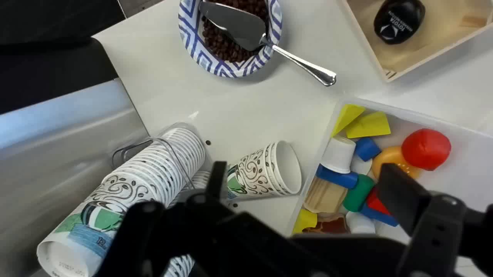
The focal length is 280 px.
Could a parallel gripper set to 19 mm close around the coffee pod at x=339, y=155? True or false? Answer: false
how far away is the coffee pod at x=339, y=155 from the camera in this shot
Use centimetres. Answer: 42.7 cm
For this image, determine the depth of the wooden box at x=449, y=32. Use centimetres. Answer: 36.9 cm
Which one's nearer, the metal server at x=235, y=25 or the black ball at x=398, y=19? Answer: the black ball
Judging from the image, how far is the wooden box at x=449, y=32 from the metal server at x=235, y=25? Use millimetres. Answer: 284 mm
